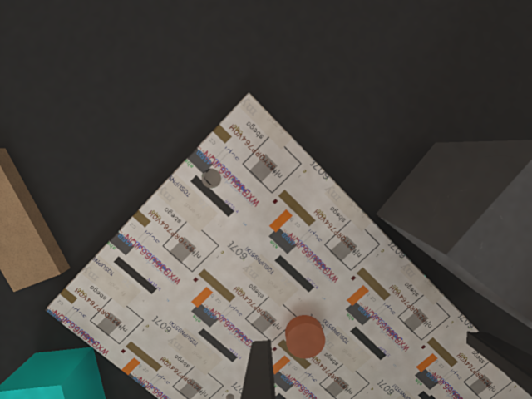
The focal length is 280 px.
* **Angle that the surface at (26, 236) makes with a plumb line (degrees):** 90
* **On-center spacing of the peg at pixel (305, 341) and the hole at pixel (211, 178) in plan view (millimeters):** 85
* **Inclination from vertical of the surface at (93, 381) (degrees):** 0
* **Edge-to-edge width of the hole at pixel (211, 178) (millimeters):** 9
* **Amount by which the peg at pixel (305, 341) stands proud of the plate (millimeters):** 6
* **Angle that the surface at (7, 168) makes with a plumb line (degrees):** 1
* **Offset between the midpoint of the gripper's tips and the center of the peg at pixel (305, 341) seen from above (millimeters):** 26
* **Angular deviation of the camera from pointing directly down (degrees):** 10
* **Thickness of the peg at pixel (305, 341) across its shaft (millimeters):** 18
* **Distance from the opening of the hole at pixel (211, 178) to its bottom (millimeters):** 7
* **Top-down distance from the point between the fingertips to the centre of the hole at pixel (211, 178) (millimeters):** 84
